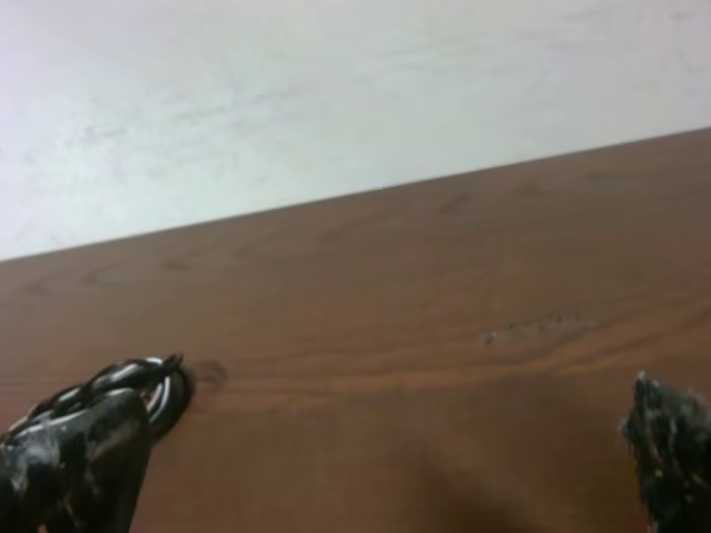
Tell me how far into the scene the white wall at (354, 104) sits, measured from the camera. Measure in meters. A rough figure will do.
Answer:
~0.55 m
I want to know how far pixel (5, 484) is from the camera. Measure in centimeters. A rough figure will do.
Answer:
~7 cm
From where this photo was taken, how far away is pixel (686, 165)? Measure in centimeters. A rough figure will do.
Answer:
~47 cm
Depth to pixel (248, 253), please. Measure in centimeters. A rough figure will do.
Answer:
~54 cm
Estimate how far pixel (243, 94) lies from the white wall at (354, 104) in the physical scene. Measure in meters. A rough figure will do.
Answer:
~0.13 m
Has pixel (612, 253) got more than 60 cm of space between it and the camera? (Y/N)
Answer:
N
